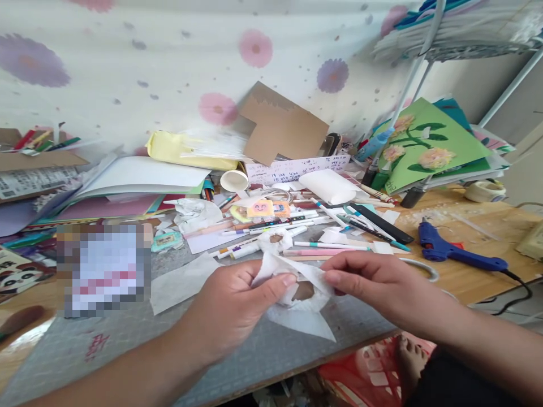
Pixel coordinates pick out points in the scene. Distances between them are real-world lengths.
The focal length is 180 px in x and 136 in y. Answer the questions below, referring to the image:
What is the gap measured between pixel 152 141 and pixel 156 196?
165 millimetres

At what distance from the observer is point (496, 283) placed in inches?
9.16

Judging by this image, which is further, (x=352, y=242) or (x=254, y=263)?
(x=352, y=242)

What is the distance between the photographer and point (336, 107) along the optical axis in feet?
1.704

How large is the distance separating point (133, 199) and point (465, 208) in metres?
0.804

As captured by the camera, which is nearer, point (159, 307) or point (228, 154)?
point (159, 307)

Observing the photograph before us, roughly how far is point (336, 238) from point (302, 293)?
17.2 cm

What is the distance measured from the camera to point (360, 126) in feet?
1.902

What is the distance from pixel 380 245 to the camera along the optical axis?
30.3cm

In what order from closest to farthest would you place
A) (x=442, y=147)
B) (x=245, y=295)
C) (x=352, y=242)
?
(x=245, y=295)
(x=352, y=242)
(x=442, y=147)

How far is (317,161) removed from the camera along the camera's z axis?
501 millimetres

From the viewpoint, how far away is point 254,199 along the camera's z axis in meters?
0.363

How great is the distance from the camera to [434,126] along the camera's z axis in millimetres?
366

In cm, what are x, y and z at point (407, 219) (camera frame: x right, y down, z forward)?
(30.6, 4.7, 36.6)

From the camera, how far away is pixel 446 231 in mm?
328

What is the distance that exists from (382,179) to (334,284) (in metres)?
0.432

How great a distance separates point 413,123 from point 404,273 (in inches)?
20.25

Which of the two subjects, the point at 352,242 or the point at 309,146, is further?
the point at 309,146

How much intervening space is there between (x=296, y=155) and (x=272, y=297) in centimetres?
45.3

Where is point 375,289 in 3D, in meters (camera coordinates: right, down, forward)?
(0.082, 0.090, 0.131)

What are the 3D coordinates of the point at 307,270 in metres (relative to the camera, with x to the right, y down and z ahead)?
(0.034, 0.083, 0.164)

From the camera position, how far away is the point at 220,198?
1.558ft

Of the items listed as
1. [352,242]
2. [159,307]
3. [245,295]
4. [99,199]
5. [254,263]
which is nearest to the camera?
[245,295]
